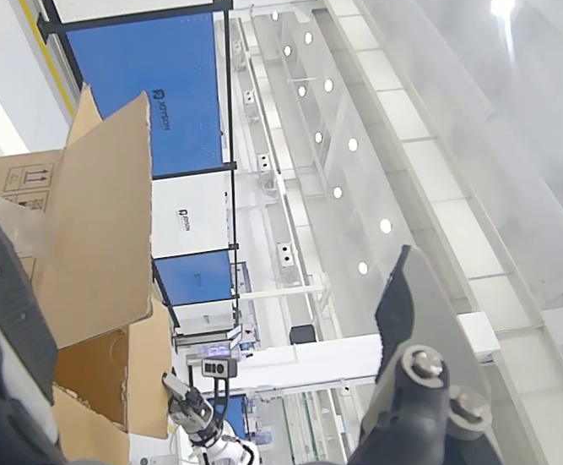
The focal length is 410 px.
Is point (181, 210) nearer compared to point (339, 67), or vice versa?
point (181, 210)

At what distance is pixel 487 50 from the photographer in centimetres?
471.3

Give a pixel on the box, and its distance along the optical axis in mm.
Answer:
(92, 207), 319 mm

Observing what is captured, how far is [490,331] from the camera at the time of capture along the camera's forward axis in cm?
463.6

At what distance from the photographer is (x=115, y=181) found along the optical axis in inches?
12.55

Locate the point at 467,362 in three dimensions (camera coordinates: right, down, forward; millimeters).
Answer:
(40, 29, 96)

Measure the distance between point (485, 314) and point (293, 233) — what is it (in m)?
3.158

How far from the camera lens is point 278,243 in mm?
7002

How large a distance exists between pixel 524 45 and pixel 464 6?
962 mm

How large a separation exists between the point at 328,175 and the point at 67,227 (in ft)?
23.241

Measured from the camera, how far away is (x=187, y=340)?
6.695m

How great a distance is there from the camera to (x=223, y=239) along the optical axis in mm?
4662

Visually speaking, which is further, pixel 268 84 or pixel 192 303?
pixel 268 84

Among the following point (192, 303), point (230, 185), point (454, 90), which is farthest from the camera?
point (192, 303)

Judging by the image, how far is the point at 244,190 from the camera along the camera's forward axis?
6994mm

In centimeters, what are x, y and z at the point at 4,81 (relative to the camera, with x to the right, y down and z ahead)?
(-136.0, -75.7, 175.9)

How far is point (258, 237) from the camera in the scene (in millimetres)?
6957

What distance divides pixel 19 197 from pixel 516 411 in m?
5.443
